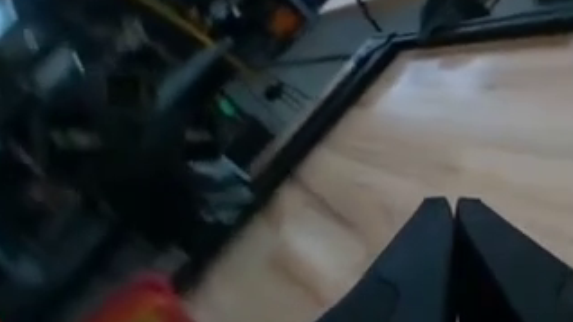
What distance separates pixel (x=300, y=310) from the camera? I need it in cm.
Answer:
50.8 centimeters
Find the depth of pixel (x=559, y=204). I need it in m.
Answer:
0.338 meters
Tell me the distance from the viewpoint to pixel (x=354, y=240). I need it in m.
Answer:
0.519 meters
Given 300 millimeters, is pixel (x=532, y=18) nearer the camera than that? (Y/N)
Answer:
N
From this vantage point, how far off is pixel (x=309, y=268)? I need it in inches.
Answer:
21.7 inches
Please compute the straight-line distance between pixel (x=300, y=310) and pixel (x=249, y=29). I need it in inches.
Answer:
179.3 inches
